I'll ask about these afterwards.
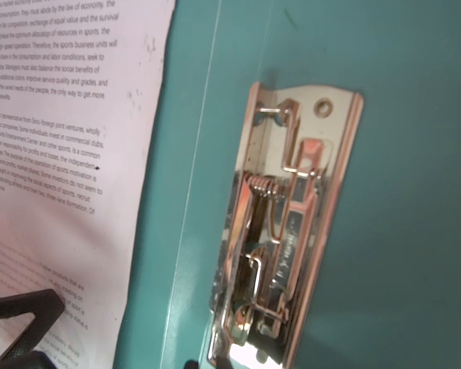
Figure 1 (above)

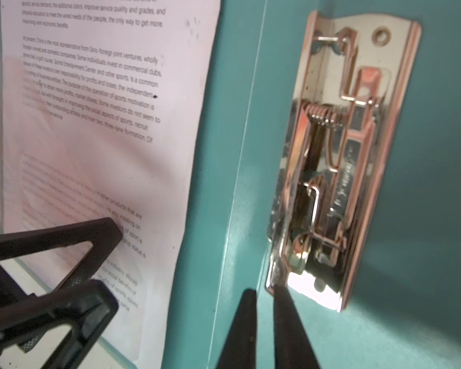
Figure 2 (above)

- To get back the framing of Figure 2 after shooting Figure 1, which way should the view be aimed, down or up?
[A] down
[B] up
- A
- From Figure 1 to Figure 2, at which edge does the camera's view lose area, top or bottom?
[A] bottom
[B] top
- B
